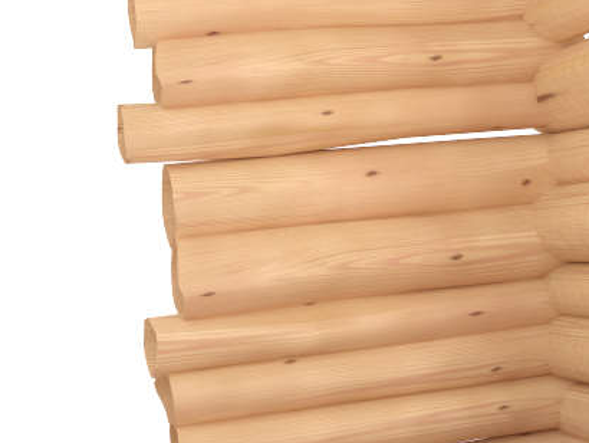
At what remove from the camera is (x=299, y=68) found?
23.3 feet

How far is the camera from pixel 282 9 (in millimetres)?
7126

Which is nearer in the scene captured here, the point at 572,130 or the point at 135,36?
the point at 135,36

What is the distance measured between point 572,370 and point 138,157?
107 inches

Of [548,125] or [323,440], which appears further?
[548,125]

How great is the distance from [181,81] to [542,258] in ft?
7.62

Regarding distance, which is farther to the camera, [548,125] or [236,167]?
[548,125]

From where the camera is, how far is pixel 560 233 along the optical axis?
23.2 ft

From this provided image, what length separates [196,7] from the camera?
7.00 m

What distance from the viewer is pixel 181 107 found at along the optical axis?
7059 mm

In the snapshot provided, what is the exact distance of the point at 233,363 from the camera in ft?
23.2

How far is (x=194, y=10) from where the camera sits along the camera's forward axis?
7.00 meters

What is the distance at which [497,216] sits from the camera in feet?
24.4

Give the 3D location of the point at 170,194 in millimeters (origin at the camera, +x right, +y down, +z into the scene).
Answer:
(-713, -152, 7413)

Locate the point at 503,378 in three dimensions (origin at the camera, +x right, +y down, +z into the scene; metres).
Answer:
(1.24, 0.93, 7.48)

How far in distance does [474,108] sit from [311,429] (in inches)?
82.2

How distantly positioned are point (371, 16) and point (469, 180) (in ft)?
3.61

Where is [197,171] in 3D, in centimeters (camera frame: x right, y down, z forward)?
(-53, -27, 710)

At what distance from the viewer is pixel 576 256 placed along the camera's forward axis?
711 centimetres

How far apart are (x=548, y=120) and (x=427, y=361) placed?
5.32 feet

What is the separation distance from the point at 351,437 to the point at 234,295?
1.05m
